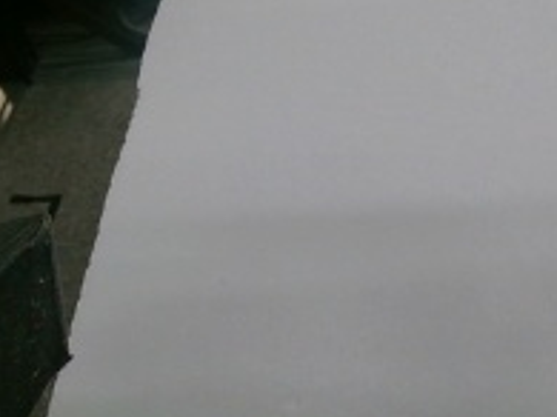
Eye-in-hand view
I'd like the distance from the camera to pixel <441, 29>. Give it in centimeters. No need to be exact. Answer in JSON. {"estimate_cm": 21}
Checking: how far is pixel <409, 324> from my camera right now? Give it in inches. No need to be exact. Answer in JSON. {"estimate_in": 6}
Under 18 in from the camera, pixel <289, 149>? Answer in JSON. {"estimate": true}
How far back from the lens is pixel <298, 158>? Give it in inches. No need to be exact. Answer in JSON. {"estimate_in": 7}
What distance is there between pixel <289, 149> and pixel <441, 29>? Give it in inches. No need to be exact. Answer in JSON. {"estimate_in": 3}
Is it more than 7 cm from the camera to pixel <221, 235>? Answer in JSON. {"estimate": true}
